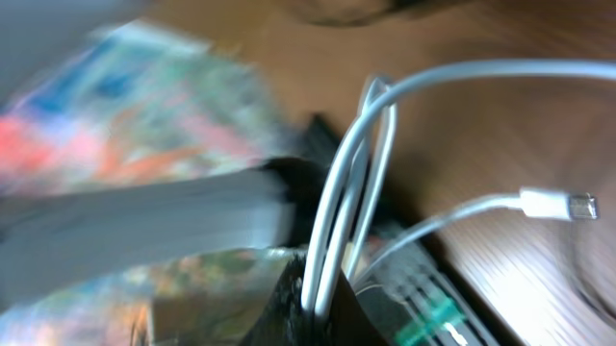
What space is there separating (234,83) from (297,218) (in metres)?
0.66

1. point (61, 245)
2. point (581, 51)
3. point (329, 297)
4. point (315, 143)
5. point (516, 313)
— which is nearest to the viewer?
point (329, 297)

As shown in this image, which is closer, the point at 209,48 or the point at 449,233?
the point at 449,233

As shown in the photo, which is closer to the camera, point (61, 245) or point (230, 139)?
point (61, 245)

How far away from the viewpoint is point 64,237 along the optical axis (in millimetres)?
194

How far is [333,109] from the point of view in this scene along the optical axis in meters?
0.48

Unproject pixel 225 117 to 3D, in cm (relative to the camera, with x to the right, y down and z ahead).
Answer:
(-22.9, -15.6, 89.9)

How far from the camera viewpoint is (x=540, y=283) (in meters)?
0.26

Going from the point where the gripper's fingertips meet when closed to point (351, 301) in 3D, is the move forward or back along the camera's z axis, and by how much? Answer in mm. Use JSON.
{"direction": "back", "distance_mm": 26}

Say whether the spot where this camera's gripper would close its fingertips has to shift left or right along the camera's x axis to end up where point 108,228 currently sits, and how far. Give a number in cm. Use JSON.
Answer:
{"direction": "left", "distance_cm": 13.2}

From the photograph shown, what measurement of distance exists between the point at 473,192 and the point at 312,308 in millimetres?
290

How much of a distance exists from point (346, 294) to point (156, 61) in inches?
31.29

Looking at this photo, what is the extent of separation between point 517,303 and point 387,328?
0.414 ft

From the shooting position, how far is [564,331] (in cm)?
24.3

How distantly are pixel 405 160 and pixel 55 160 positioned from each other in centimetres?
84.1

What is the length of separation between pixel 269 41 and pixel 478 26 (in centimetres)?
45.0

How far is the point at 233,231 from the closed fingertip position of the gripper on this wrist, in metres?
0.17

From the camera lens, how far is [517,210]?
10.83 inches

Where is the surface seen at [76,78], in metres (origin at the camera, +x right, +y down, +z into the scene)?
(-0.499, -0.204, 0.675)

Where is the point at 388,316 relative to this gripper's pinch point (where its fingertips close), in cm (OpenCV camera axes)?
(8.9, 12.0, 23.7)

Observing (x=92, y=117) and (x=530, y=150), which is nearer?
(x=530, y=150)

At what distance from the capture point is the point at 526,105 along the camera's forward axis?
27.6 cm

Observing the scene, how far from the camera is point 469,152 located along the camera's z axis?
0.31 metres

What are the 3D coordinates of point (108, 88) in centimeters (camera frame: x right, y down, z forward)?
(-45.6, -19.2, 71.7)

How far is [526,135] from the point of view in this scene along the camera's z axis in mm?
274

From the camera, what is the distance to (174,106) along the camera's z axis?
0.81 m

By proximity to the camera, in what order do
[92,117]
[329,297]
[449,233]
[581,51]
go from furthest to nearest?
[92,117] > [449,233] > [581,51] > [329,297]
